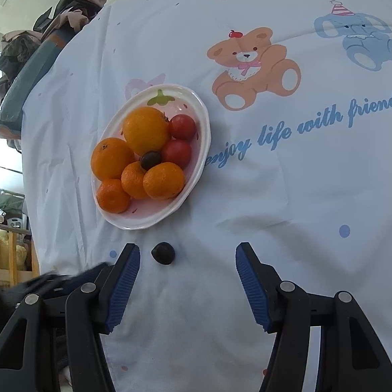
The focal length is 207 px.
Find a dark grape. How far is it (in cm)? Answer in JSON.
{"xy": [163, 254], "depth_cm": 21.0}
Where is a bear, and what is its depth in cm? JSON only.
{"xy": [254, 69], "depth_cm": 19.6}
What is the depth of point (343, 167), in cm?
13.5
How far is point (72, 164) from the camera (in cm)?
35.2
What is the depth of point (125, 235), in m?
0.259
